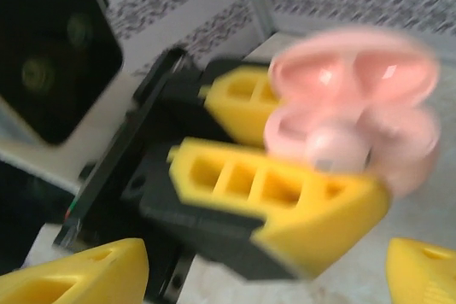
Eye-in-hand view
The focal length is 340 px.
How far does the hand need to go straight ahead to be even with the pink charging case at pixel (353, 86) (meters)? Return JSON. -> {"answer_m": 0.027}
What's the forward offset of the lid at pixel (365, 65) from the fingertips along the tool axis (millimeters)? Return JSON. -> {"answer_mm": 25}
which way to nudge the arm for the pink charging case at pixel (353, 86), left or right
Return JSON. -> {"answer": "right"}
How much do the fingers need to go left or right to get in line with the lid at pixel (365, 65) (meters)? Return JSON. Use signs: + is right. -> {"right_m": 0.028}
